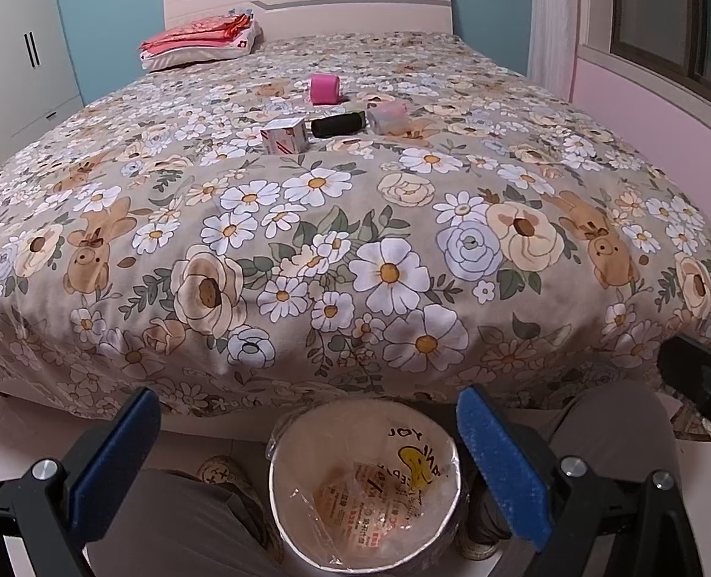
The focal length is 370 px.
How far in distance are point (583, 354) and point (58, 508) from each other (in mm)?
453

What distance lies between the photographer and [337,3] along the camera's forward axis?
1738mm

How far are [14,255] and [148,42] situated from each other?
1890 millimetres

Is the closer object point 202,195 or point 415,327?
point 415,327

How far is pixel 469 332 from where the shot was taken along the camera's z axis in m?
0.34

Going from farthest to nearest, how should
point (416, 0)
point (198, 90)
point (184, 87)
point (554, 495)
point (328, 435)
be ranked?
point (416, 0) > point (184, 87) > point (198, 90) > point (328, 435) > point (554, 495)

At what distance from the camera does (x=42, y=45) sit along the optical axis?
1.44 meters

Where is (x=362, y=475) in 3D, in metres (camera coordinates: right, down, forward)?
(0.022, 0.355, 0.648)

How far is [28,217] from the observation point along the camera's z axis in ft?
1.43

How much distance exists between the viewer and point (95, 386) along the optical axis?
427 mm

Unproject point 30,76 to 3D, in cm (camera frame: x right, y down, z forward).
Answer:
(-207.2, -143.5, 142.9)

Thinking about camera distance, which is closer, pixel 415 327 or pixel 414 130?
pixel 415 327

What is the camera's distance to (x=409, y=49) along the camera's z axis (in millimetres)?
1478

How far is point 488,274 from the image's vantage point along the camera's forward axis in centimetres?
34.2

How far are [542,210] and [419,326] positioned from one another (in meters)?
0.20

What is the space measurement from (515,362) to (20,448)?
3.830ft

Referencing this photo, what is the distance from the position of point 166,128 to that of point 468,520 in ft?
3.27

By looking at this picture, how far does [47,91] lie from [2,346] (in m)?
2.50

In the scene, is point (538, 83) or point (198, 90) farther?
point (538, 83)

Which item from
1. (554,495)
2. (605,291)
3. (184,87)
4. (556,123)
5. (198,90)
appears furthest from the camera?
(184,87)

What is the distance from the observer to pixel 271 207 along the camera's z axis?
1.333ft

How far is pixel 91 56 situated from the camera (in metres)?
1.81

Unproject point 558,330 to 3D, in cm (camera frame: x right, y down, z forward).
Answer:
(21.0, 4.2, 34.1)
